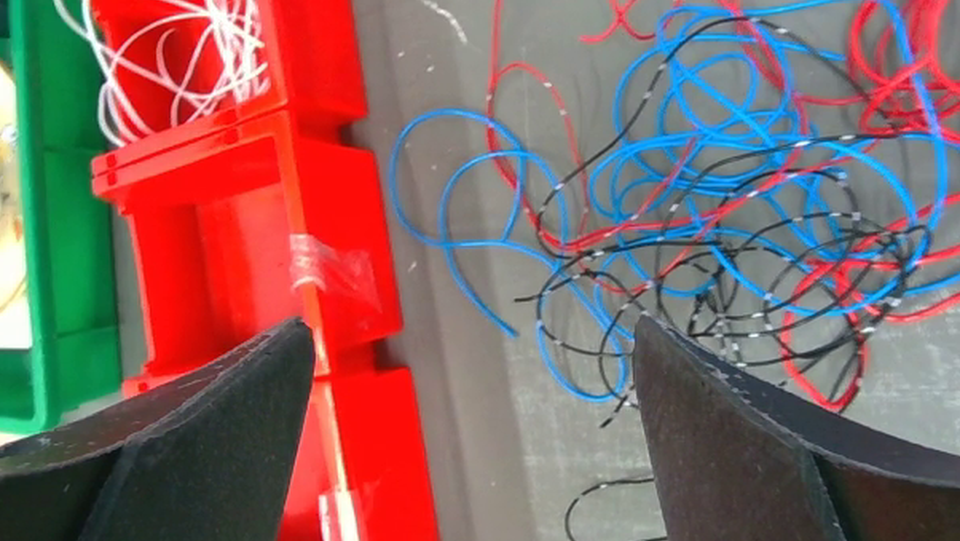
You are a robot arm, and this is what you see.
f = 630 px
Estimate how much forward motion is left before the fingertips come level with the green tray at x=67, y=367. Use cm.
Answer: 11.9
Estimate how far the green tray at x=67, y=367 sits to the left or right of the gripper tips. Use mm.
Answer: left: 271
